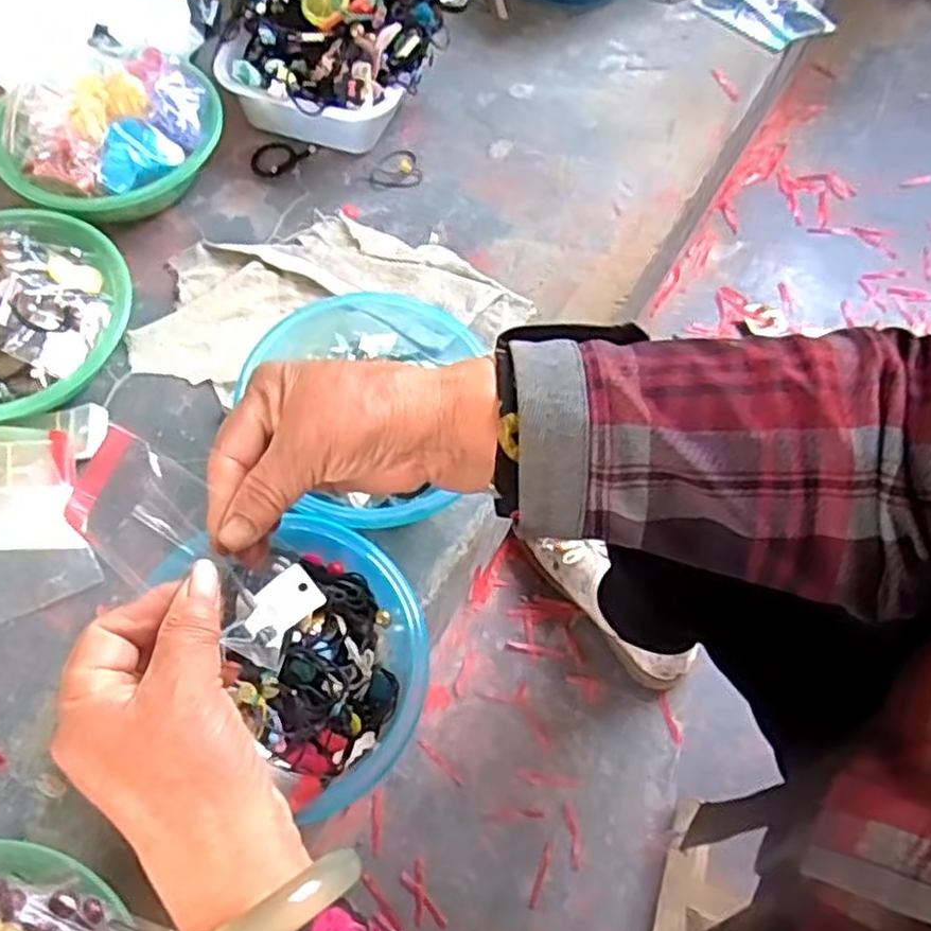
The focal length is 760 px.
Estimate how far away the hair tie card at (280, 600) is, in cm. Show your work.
Opposite edges: (252, 636), (312, 578)
Physical span ≈ 6.3 cm
Span in pixels = √((312 − 252)² + (636 − 578)²) = 83 px
Depth = focal length × physical span / span in pixels = 760 × 6.3 / 83 = 57.7 cm
